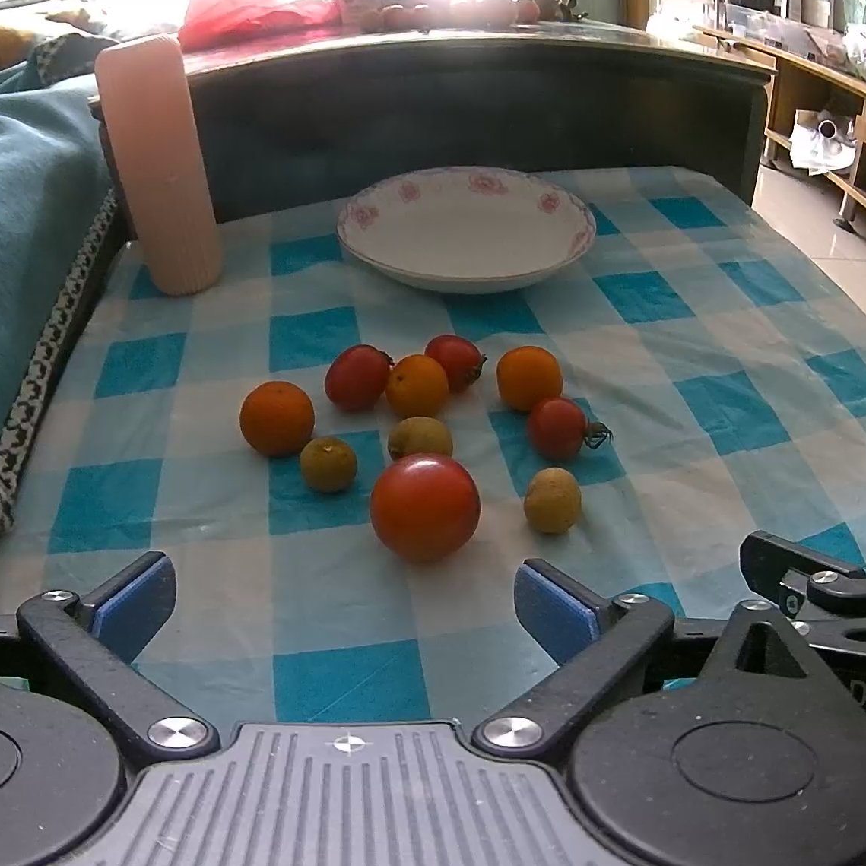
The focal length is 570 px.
Q: What's the orange at pixel (275, 412)'s width, in centimetres?
A: roughly 4 cm
Q: How wide does the hand have to open to take the large red-orange tomato at pixel (423, 502), in centimetres?
A: roughly 4 cm
Q: I'm wondering how far the small red tomato at pixel (453, 354) is from the large red-orange tomato at pixel (423, 502). Give it in centimetres.
A: roughly 10 cm
Q: Can you see whether the white flowered plate or the small red tomato at pixel (453, 354) is farther from the camera?
A: the white flowered plate
Q: Depth of the large red-orange tomato at pixel (423, 502) from the viewer, in centimetres?
A: roughly 21 cm
